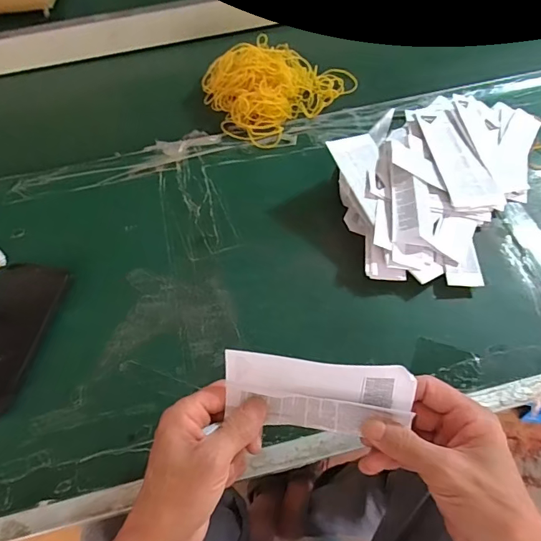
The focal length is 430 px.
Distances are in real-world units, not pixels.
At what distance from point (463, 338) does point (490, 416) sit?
4.99 inches

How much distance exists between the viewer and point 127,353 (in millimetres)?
426

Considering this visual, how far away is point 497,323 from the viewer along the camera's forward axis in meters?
0.42

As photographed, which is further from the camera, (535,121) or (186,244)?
(535,121)

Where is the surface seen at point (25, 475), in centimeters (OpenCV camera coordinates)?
(-21.3, 17.8, 37.1)

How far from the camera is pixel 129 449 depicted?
1.245ft

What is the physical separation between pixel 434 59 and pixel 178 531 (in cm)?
67.8

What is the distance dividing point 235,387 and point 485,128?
449 millimetres

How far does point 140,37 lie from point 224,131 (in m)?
0.25

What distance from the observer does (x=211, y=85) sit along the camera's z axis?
0.61 meters

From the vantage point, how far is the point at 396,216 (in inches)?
17.87

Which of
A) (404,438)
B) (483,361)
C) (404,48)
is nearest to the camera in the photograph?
(404,438)

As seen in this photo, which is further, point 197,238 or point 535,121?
point 535,121

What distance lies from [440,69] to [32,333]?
2.099 feet

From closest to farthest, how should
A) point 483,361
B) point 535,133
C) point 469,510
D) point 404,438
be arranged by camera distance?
point 469,510, point 404,438, point 483,361, point 535,133

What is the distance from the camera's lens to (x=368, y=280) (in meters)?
0.45

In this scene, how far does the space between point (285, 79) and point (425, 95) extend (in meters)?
0.20

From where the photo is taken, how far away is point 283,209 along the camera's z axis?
0.51 m

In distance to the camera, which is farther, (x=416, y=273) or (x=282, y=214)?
(x=282, y=214)

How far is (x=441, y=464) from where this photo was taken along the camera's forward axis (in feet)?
0.93

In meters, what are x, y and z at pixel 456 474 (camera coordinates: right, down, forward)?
(0.121, 0.133, 0.277)

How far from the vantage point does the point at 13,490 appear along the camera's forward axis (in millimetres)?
366

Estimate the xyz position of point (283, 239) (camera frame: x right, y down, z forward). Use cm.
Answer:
(1.5, -3.5, 48.6)
